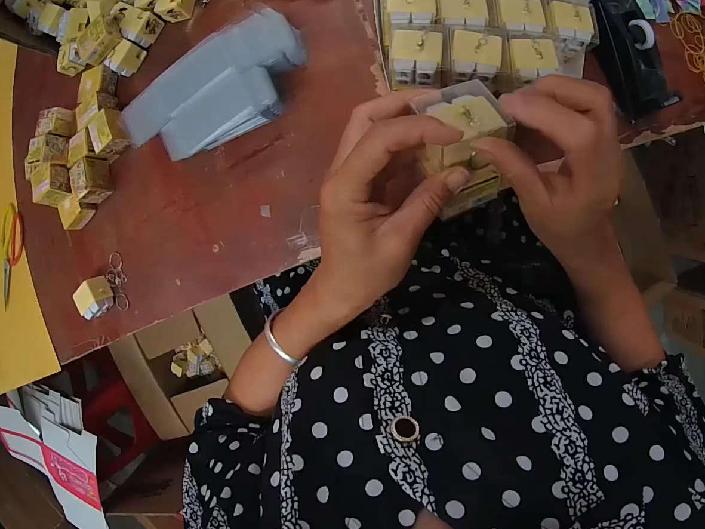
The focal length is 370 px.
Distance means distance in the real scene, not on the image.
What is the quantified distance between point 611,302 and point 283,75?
396 mm

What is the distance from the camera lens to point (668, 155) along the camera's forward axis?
2.415ft

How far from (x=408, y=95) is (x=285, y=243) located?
0.226m

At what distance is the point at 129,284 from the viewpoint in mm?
431

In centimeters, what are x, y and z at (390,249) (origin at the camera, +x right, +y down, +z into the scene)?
(2.3, -0.9, 21.9)

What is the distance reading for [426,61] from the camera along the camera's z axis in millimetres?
278

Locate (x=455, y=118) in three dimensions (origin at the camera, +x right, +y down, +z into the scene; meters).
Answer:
(0.061, -0.090, 0.209)

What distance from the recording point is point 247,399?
0.327 metres

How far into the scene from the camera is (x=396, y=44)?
0.275 meters

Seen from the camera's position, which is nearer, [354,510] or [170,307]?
[354,510]

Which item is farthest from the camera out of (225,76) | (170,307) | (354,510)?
(170,307)

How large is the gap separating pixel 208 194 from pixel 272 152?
0.090 m

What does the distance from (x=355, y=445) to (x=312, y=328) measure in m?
0.098

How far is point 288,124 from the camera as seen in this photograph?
1.250 feet

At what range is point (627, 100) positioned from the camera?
0.305m

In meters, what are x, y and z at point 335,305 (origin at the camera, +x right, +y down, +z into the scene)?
(-0.012, 0.029, 0.258)

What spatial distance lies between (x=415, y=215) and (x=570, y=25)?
25.6 cm

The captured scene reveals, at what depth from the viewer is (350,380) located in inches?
9.21

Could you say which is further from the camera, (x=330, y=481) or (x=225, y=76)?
(x=225, y=76)

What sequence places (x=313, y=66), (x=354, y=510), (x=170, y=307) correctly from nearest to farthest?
(x=354, y=510)
(x=313, y=66)
(x=170, y=307)

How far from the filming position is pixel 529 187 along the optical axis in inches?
7.82

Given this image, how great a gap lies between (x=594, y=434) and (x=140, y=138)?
0.490 m
